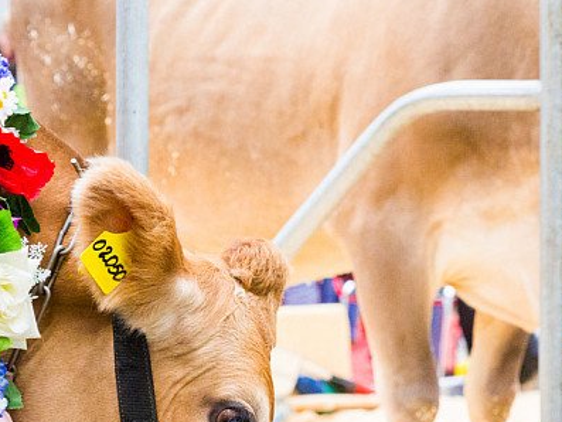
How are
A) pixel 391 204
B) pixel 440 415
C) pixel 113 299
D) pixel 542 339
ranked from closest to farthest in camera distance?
pixel 113 299
pixel 542 339
pixel 391 204
pixel 440 415

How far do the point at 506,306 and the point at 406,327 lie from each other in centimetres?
38

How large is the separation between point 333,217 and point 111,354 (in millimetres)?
1952

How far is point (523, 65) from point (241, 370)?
1964 millimetres

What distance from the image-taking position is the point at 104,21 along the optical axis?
14.7 ft

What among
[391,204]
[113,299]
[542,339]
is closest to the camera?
[113,299]

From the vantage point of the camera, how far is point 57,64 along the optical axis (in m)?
4.55

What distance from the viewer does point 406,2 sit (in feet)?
13.3

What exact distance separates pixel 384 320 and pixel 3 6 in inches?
124

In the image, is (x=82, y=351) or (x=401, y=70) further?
(x=401, y=70)

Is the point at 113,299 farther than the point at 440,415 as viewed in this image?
No

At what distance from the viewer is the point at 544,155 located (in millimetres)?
3042

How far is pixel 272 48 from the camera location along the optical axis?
170 inches

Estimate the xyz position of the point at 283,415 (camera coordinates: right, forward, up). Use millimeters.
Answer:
(11, 6264, -796)

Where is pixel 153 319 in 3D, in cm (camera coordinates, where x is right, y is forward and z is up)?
(-16, 201, -14)

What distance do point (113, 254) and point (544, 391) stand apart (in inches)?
52.0

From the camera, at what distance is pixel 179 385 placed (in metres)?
2.03

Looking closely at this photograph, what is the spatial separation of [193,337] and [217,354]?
0.12 feet

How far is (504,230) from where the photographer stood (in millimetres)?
3857

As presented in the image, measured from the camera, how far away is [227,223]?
441 cm

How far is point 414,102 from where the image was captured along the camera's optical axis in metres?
2.96

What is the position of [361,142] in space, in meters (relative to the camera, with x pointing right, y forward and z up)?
(0.14, 2.90, 0.12)

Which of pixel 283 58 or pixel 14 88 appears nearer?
pixel 14 88
